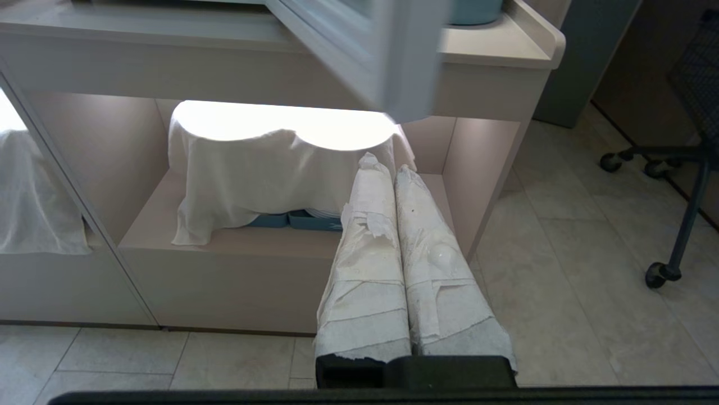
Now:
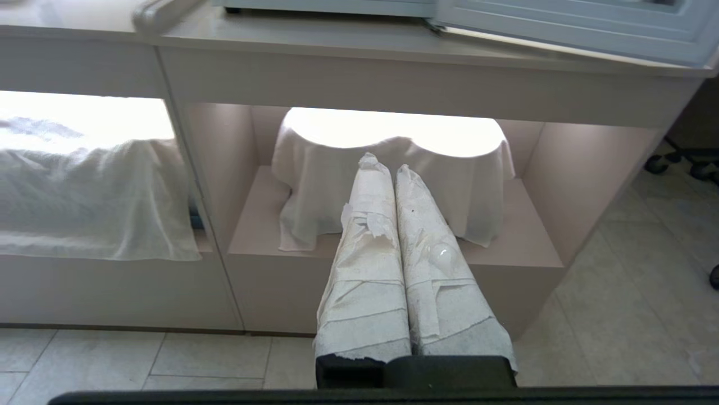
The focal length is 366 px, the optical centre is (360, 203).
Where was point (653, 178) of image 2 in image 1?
[607, 176]
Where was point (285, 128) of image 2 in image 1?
[174, 121]
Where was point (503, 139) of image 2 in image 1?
[396, 133]
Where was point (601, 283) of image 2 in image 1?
[535, 281]
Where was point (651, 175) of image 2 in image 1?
[606, 173]
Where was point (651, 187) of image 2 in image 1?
[604, 185]
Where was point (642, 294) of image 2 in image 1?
[576, 292]
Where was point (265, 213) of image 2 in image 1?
[167, 207]
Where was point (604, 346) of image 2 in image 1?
[528, 344]
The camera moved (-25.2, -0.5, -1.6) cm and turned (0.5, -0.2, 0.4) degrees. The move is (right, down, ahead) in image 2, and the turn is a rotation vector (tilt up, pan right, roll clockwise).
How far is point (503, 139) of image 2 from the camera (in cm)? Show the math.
Match in image 1: (396, 133)
Lens distortion: small
Without the rotation = (396, 133) rotated by (-0.5, 0.2, -0.4) degrees = (397, 136)
Parallax in x = 397 - 503 = -106 px
Pixels from centre = 397 - 360 = 37 px
Depth = (focal length * move right - pixels from centre * move ahead) / parallax = (366 * (-25.2) - 37 * (-1.6)) / (-106) = (-9223.2 - (-59.2)) / (-106) = -9164 / (-106) = 86.5 cm
